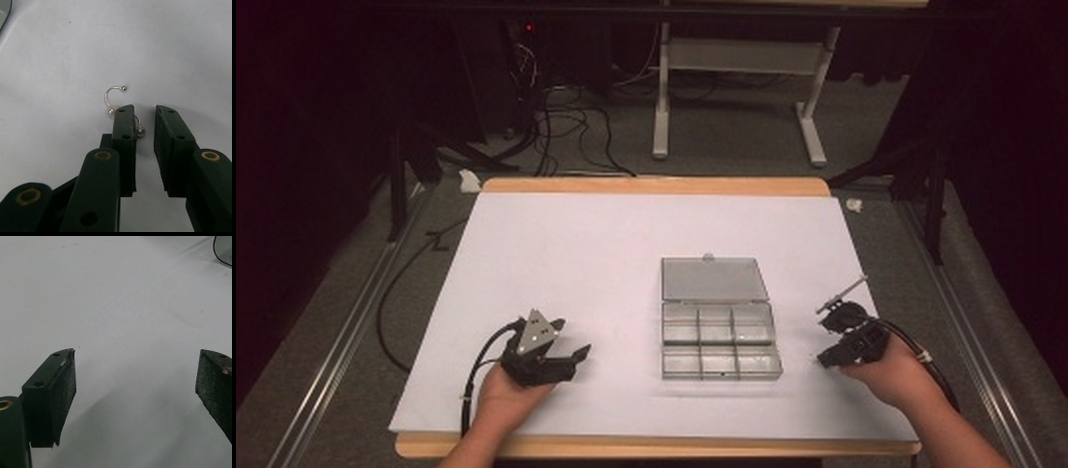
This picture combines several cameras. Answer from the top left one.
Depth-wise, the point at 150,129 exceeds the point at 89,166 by 1.8 inches.
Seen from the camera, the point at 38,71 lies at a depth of 4.3 inches.
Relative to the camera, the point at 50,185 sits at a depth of 4.7 inches.
